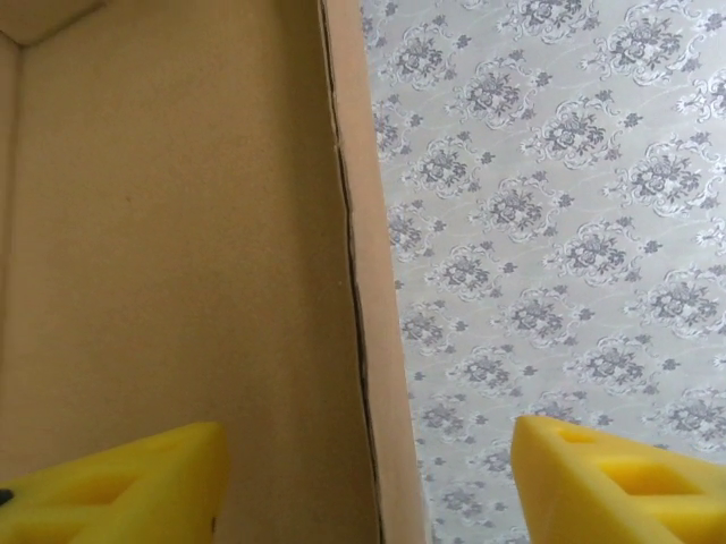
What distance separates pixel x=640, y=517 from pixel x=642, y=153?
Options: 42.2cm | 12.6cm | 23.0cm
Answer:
42.2cm
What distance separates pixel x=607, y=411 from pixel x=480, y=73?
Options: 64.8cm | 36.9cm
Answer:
36.9cm
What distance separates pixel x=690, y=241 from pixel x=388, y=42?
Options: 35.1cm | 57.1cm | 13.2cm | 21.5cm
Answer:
35.1cm
